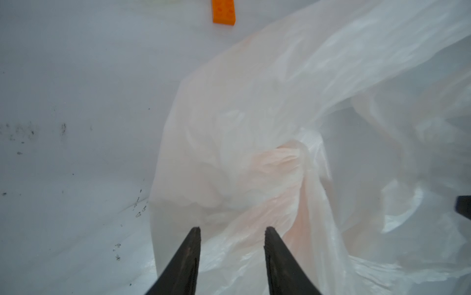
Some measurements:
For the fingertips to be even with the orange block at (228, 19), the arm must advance 219 mm.
